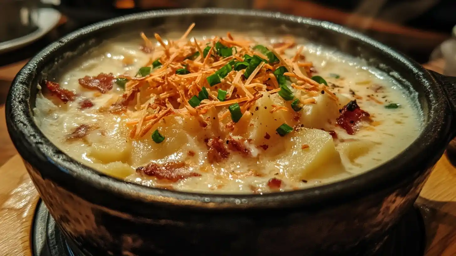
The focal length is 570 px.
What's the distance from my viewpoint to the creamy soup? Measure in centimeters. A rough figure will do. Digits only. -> 23
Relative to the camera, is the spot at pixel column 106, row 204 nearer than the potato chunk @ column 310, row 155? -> Yes.
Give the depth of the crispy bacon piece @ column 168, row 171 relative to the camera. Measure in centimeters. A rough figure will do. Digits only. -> 20
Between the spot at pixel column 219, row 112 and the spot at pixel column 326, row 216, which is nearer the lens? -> spot at pixel column 326, row 216
